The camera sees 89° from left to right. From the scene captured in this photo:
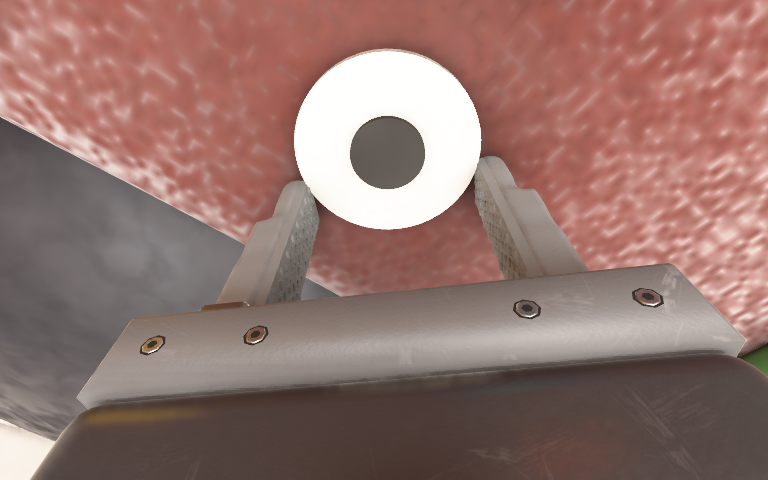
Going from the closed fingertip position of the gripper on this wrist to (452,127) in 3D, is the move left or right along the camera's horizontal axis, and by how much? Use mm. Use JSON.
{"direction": "right", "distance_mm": 21}

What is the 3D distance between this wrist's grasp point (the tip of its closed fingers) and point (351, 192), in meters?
0.018

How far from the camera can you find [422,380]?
0.062 metres

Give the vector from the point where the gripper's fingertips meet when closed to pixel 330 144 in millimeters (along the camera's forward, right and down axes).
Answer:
(-16, -24, -15)

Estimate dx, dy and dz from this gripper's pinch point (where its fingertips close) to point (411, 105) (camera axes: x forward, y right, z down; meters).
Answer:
(-0.025, 0.006, -0.027)

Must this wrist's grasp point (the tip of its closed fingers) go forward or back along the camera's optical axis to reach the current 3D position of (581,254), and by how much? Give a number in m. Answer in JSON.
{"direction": "forward", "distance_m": 0.020}

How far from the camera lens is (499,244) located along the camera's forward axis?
124 mm

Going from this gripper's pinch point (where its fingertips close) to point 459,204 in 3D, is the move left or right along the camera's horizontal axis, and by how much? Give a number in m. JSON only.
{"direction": "right", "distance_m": 0.028}

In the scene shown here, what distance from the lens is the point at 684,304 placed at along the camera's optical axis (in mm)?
66

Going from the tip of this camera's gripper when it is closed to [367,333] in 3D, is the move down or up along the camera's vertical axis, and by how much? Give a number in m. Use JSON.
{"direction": "down", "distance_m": 0.038}

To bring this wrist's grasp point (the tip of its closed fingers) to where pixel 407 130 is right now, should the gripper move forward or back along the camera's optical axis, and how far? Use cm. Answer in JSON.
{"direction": "back", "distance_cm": 2.3}

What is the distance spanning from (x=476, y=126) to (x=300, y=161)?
67mm

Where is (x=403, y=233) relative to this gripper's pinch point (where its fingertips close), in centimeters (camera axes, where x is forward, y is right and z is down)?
(1.4, 0.5, 1.8)

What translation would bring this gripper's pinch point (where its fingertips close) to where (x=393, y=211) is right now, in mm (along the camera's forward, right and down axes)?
(0, 0, 9)

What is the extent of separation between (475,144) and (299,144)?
6.6cm

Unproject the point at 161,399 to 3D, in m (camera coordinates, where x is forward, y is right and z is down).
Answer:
(0.067, -0.038, 0.027)

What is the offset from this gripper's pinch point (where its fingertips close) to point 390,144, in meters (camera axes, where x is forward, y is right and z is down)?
(-0.020, -0.002, -0.014)

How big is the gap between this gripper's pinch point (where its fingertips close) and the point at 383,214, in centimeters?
1.1

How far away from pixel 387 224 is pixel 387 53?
2.63 inches

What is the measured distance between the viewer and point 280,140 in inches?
5.94
